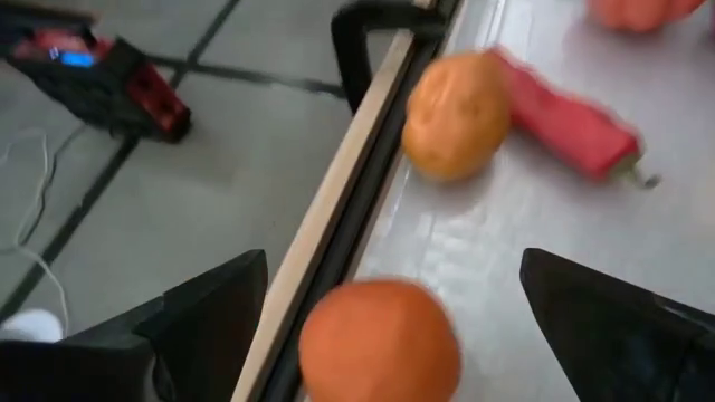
<question>What move, in centimeters along the camera axes (x right, y down, z forward), would bring the gripper's fingertips exactly to the red pepper?</question>
<answer>[12.0, -6.9, 11.6]</answer>
